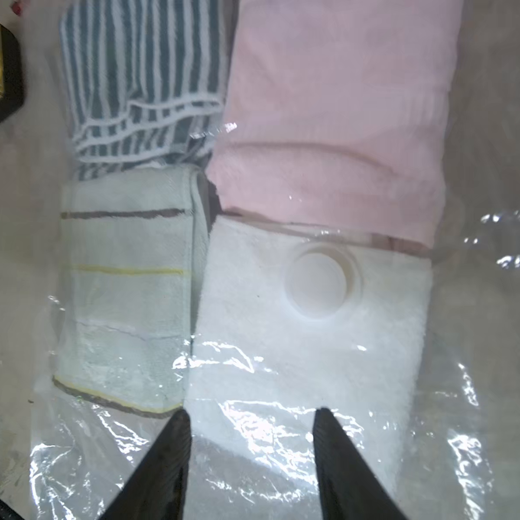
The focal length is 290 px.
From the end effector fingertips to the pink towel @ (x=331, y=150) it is six inches.
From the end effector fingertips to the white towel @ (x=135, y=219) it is eight inches.
